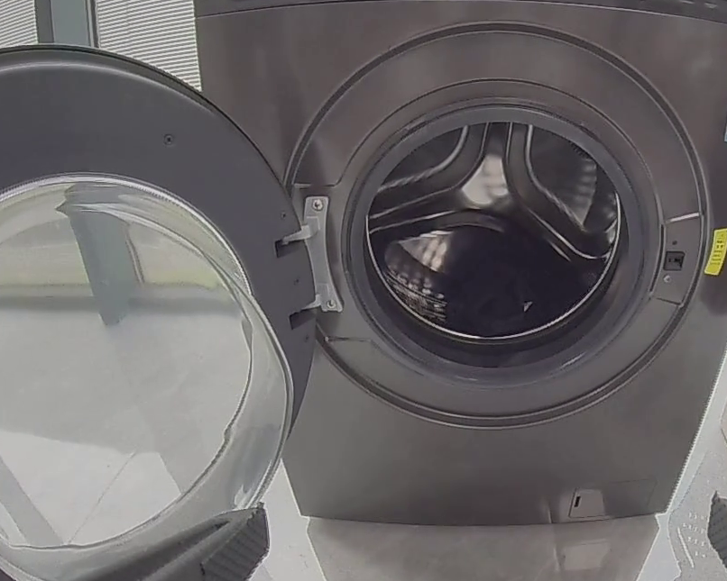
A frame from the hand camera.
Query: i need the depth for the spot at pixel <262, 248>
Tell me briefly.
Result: The depth is 16.6 inches.
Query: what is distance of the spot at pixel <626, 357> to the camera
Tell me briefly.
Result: I'd estimate 19.2 inches.
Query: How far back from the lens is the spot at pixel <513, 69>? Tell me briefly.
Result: 14.9 inches, roughly.
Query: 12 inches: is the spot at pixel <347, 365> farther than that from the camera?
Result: yes
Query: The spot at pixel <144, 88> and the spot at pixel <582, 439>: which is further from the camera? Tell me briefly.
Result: It would be the spot at pixel <582, 439>.
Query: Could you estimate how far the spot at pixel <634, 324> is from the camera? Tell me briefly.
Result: Roughly 18.4 inches from the viewpoint.
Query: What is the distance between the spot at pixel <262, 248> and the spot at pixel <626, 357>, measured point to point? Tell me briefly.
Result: The distance is about 16.3 inches.
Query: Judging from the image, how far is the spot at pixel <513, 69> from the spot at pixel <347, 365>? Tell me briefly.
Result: 14.7 inches
